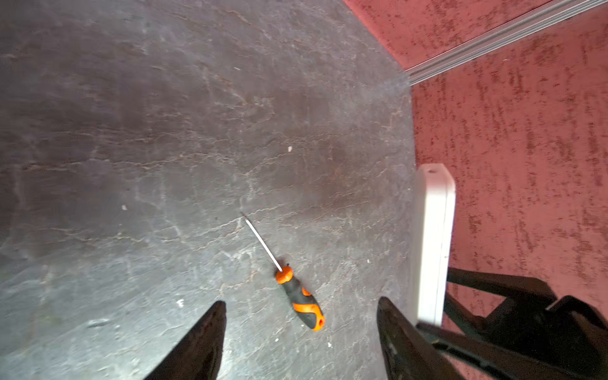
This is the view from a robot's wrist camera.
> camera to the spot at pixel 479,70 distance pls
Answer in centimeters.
54.2
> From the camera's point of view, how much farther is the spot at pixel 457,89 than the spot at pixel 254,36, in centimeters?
33.0
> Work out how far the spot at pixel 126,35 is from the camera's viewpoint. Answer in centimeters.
16.1
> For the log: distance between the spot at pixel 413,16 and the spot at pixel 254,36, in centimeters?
40.6
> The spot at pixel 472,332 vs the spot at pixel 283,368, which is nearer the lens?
spot at pixel 472,332
